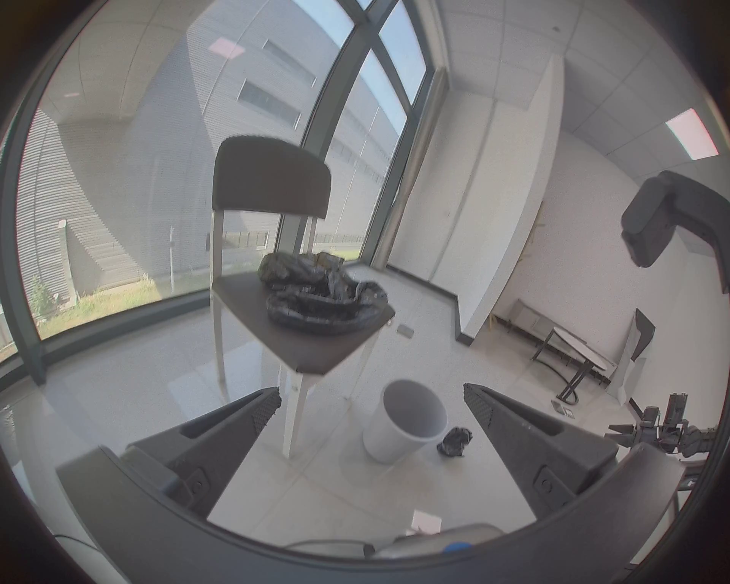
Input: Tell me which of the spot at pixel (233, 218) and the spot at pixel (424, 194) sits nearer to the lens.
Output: spot at pixel (233, 218)
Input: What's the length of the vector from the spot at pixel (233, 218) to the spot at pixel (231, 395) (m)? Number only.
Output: 0.86
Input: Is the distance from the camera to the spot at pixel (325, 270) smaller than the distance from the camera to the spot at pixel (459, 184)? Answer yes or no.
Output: yes
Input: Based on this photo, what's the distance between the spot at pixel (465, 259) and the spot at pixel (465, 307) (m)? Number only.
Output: 0.94
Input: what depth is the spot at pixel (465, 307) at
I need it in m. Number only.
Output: 1.77
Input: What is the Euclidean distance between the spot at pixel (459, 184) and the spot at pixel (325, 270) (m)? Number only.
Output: 2.58
